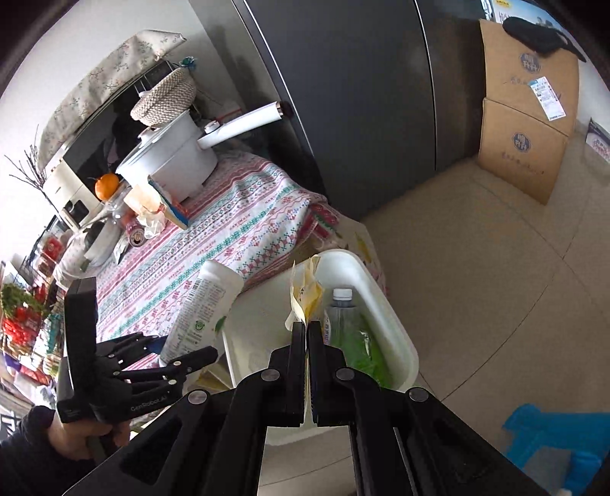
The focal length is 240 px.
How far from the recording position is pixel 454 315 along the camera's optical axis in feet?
1.511

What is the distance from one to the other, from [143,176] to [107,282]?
1.004 ft

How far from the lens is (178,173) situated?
1.410 ft

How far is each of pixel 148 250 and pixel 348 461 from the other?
2.100 ft

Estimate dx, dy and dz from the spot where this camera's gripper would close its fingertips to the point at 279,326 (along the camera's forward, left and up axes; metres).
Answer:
(0.256, 0.047, -0.061)

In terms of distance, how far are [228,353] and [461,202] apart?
0.754m

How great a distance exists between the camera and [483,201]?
0.585m

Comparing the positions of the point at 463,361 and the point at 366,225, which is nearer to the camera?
the point at 463,361

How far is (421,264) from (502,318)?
0.262 meters

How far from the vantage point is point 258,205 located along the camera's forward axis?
36.9 centimetres

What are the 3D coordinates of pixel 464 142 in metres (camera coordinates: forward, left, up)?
(0.623, -0.577, 0.462)

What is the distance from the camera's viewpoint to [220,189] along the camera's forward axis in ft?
1.495

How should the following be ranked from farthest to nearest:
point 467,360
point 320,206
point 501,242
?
point 501,242 → point 467,360 → point 320,206

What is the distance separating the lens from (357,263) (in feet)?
1.031

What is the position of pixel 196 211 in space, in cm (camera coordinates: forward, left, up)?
(44.4, 23.1, 11.8)

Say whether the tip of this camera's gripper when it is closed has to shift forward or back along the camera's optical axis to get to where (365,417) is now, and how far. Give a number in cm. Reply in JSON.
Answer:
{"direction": "back", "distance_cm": 7.1}

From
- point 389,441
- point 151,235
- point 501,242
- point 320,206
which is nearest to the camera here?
point 389,441

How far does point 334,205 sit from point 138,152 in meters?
0.491

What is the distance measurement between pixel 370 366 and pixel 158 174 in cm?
54.6

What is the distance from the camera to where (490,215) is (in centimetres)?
55.4

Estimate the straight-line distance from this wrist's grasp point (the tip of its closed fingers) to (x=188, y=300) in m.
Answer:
0.143

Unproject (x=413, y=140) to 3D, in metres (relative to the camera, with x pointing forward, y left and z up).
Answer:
(0.537, -0.297, 0.358)

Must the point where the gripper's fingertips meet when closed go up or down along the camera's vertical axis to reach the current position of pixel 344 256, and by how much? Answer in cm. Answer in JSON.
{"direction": "up", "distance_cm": 5.3}

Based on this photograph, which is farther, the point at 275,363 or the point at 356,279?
the point at 356,279

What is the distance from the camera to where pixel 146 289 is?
0.371 m

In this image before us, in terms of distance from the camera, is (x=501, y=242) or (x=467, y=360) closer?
(x=467, y=360)

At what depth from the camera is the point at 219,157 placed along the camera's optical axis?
547mm
